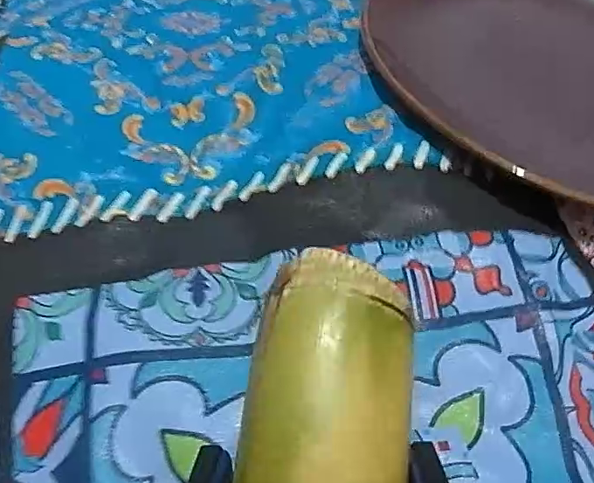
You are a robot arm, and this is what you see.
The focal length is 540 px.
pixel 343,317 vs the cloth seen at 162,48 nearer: pixel 343,317
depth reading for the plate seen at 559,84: 22.4 centimetres
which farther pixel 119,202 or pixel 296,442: pixel 119,202
